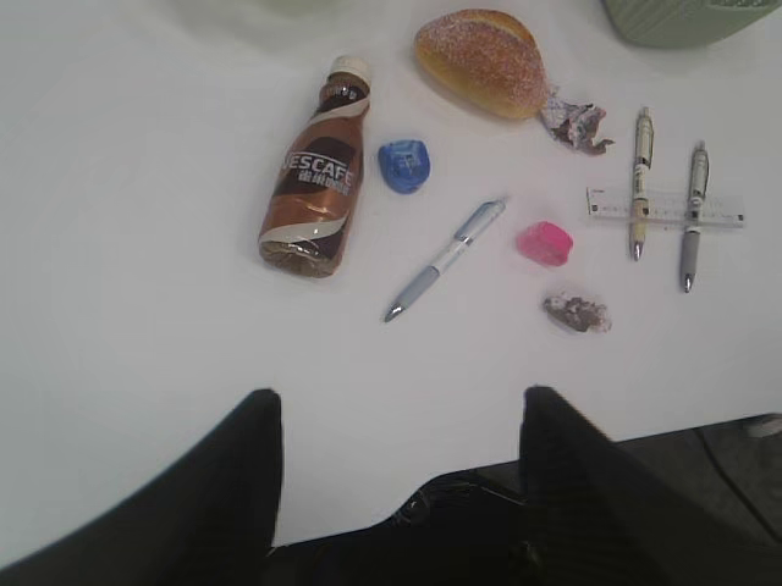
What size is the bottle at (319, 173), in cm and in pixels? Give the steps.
Real size: about 16.5 cm
Edge pixels: (293, 274), (350, 59)
Size in the image = sqrt((350 - 293)^2 + (274 - 59)^2) = 222 px
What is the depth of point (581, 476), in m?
0.088
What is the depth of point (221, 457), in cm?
9.0
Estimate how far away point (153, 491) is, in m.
0.081
